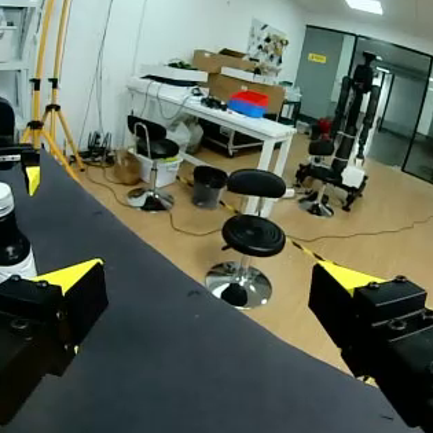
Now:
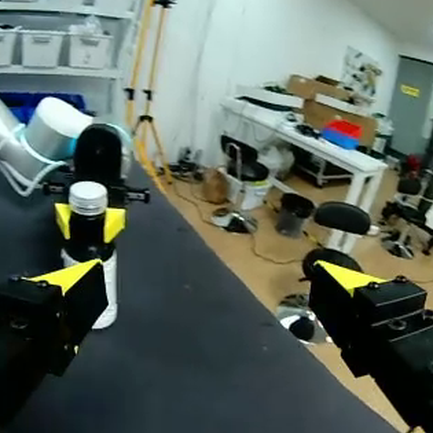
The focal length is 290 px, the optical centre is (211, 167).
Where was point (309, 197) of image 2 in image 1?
[222, 167]
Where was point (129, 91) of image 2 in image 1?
[35, 81]
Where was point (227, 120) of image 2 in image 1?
[133, 100]
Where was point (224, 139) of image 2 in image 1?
[131, 119]
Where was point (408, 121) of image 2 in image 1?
[316, 87]
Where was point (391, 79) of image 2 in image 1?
[297, 48]
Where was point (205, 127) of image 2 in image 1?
[112, 109]
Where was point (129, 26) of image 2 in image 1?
[33, 15]
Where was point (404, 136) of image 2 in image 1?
[313, 101]
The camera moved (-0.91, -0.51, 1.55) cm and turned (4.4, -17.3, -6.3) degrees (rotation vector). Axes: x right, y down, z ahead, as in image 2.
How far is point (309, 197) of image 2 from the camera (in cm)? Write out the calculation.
Match in image 1: (222, 167)
Lens distortion: too large to triangulate
Depth ≈ 290.5 cm
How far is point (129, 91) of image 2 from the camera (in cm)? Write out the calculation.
Match in image 1: (35, 81)
Lens distortion: too large to triangulate
Depth ≈ 187.1 cm
